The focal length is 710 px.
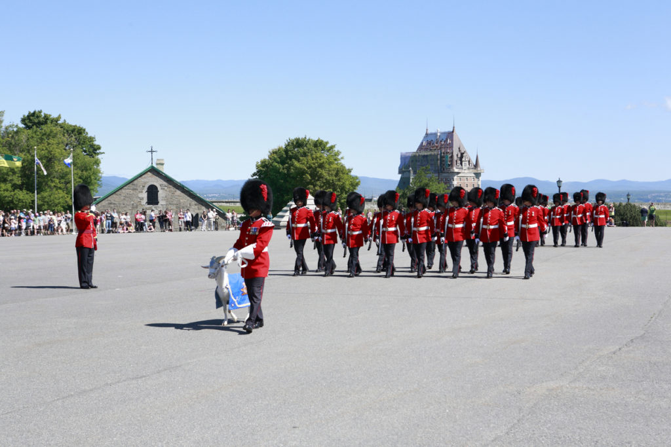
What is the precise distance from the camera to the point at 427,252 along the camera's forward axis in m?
17.3

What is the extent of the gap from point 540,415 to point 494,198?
11.4 m

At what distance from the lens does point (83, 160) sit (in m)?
77.4

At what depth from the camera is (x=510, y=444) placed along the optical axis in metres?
4.66

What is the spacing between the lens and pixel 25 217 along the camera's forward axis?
39719 mm

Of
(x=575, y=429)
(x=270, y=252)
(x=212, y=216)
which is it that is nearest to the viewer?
(x=575, y=429)

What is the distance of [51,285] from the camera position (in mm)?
13836

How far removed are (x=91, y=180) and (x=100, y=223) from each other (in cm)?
3730

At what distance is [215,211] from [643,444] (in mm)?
51264

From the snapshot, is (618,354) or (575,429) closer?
(575,429)

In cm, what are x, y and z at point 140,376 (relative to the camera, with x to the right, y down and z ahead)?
(-175, 138, 641)

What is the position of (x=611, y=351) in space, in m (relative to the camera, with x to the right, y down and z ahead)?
(2.87, 1.33, 7.40)

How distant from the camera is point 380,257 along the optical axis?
16625mm

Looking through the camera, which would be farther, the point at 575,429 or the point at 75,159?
the point at 75,159

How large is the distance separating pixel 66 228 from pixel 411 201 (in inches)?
1260

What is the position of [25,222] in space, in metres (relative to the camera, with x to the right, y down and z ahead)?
(-17.27, -0.07, 39.72)

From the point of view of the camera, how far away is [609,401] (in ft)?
18.4

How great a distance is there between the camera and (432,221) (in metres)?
16.0

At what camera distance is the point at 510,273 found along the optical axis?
15.8 m

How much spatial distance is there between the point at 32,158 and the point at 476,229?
5757 cm

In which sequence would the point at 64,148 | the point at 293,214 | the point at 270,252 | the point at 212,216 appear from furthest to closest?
the point at 64,148
the point at 212,216
the point at 270,252
the point at 293,214

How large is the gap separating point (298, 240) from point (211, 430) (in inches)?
436

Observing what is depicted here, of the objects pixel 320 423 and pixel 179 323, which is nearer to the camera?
pixel 320 423
